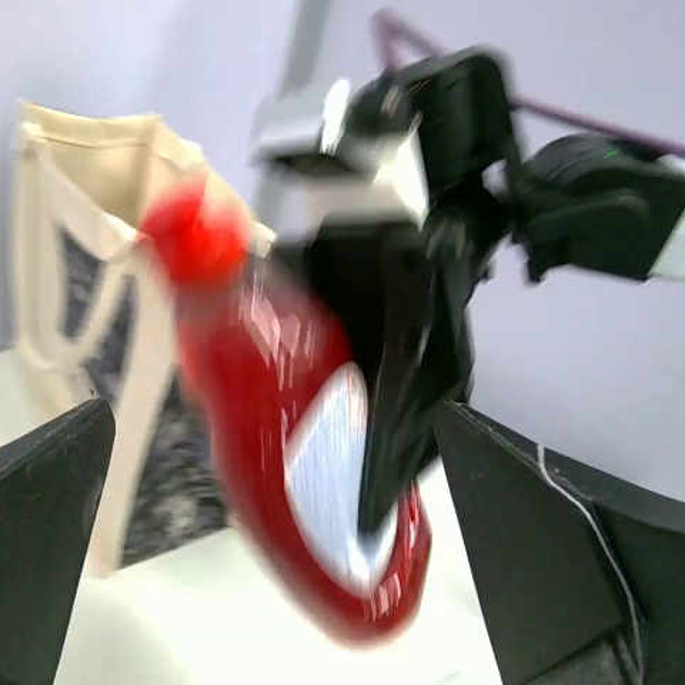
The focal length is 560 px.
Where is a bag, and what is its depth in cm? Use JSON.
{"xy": [92, 306], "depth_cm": 46.8}
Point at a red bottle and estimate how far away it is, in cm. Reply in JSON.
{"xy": [273, 377], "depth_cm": 21.6}
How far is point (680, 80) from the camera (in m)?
0.587
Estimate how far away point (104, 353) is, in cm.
47.7
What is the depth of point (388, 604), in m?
0.248
